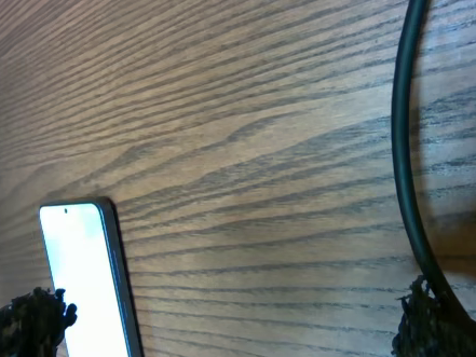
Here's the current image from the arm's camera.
axial distance tip to the phone: 10.4cm
the phone horizontal offset from tool tip: Left by 9.2cm
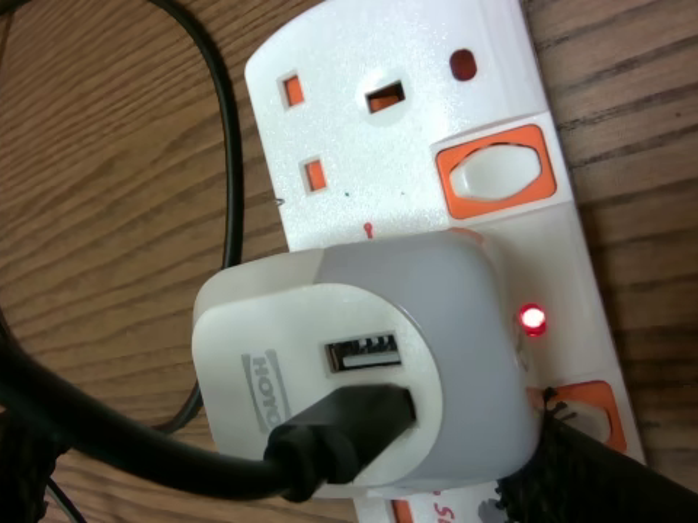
the white adapter located at (323, 320) horizontal offset from tool tip: Right by 0.7cm
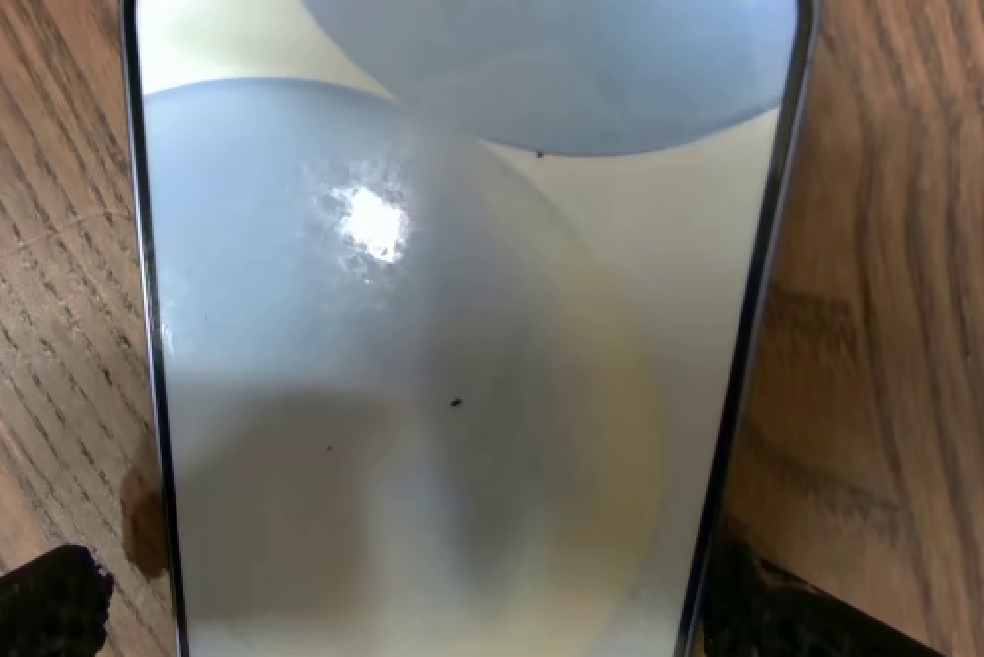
the phone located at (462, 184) horizontal offset from tool tip: Right by 0.6cm
